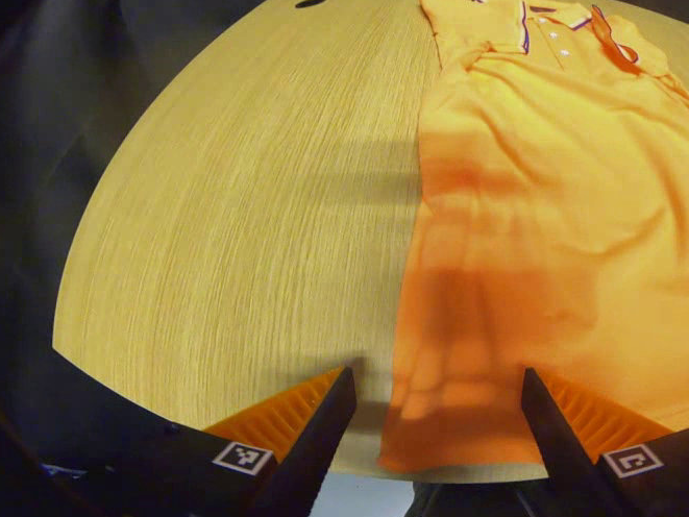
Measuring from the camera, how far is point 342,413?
131 millimetres

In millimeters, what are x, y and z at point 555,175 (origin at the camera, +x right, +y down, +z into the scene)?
(130, -60, 172)

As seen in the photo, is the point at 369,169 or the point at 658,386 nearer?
the point at 658,386

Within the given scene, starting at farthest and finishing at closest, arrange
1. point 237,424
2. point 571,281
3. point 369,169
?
point 369,169 → point 571,281 → point 237,424

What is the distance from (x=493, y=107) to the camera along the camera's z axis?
0.666 feet

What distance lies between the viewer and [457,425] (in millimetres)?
141

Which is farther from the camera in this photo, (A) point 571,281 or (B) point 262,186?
(B) point 262,186

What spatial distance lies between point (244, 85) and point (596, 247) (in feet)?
1.22

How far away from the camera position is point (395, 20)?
0.31 metres

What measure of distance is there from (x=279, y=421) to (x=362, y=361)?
77 mm

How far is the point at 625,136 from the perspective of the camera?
16.3 centimetres

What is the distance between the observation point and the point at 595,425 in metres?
0.07

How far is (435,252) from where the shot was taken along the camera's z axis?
178 millimetres

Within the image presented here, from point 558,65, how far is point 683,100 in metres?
0.14

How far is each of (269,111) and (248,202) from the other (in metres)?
0.11

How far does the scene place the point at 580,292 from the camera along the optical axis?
0.14 m

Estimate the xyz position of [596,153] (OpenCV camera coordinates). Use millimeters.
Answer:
(167, -82, 167)

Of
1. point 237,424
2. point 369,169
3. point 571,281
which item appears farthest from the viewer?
point 369,169

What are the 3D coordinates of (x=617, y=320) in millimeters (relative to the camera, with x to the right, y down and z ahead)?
(143, 42, 132)

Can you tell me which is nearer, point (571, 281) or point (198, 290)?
point (571, 281)

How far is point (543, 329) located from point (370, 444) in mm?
116

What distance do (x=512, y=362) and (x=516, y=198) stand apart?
4.27 inches

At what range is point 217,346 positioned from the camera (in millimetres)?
200
